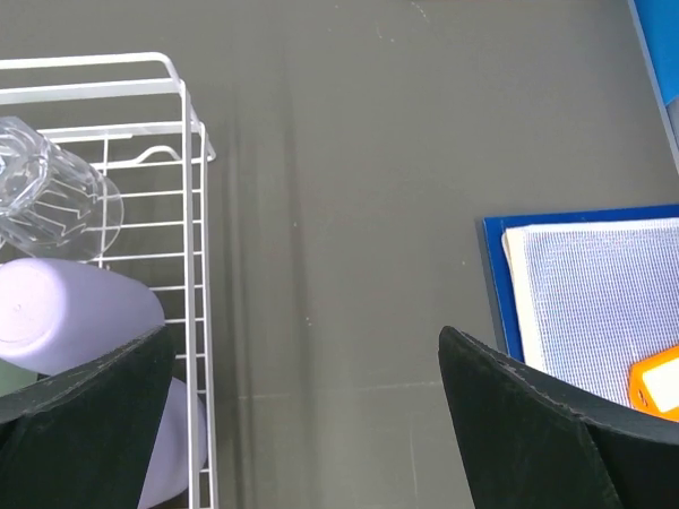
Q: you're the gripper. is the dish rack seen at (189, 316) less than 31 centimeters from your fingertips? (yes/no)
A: Yes.
